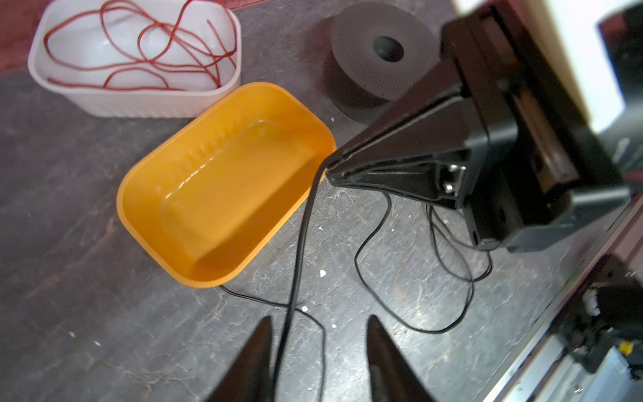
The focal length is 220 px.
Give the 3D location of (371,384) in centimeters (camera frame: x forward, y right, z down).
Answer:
(8.9, 2.1, 6.8)

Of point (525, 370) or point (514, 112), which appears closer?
point (514, 112)

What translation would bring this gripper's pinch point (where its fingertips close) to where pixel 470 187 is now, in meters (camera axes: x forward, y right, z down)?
(0.018, 0.076, -0.057)

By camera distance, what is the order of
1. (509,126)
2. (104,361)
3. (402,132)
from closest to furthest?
1. (509,126)
2. (402,132)
3. (104,361)

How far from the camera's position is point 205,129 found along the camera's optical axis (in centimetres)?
29.5

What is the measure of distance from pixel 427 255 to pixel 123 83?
0.53 m

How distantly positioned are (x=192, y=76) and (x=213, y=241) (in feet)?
0.85

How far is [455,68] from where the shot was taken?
10.0 cm

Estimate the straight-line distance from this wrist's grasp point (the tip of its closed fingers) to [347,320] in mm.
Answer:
233

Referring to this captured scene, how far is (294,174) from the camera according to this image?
0.35 m

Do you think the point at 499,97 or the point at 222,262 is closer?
the point at 499,97

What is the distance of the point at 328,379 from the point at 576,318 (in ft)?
1.28

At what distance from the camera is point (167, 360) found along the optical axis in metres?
0.26

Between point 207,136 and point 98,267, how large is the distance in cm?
19.9

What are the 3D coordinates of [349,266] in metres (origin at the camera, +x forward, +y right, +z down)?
(0.323, 0.044, 0.089)

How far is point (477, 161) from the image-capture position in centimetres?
9.5

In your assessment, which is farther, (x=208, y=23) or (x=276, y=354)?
(x=208, y=23)

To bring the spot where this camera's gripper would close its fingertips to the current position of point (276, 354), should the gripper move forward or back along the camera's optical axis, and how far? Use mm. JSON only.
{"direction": "forward", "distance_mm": 178}

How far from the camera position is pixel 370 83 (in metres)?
0.34

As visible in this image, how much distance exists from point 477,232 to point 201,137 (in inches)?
12.29

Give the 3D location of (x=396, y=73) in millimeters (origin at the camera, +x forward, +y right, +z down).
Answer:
(360, 124, -188)

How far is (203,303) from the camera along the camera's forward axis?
0.921 ft

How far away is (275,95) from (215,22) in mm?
156

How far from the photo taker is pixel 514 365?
0.32m

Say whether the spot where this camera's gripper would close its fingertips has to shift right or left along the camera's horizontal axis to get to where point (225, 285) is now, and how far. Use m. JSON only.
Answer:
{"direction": "left", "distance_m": 0.120}

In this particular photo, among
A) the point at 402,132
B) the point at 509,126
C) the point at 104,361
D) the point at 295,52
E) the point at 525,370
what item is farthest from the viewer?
the point at 295,52

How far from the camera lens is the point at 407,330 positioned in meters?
0.31
